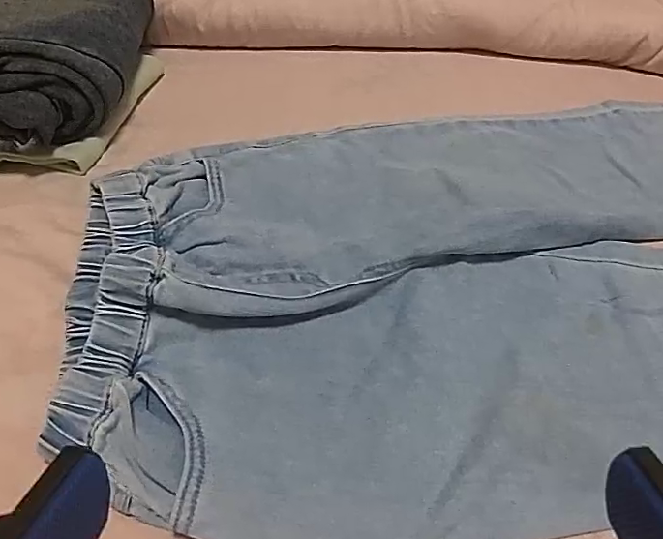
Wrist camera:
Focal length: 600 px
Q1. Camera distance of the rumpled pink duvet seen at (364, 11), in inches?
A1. 23.1 inches.

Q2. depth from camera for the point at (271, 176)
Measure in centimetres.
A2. 43.4 centimetres.

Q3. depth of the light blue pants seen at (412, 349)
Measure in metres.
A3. 0.321 metres.

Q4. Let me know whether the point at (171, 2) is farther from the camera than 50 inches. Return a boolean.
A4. False

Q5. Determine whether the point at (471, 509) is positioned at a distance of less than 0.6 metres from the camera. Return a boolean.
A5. True

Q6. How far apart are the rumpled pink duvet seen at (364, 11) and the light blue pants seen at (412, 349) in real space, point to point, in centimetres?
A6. 41.3 centimetres.

